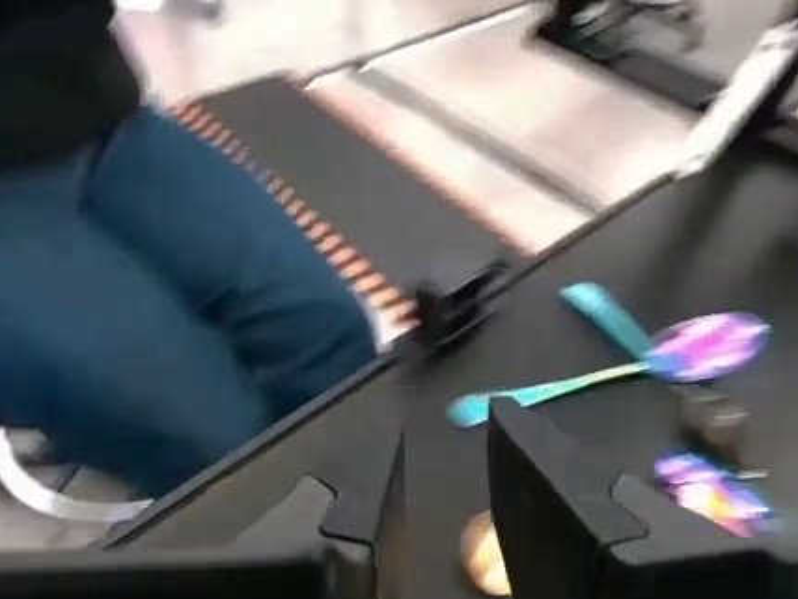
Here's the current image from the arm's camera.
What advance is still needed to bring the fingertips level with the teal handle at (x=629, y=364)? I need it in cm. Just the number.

27.1

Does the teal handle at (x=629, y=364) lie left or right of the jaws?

right

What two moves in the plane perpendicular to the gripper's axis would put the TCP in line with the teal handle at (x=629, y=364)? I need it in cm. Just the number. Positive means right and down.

[15.1, 10.2]

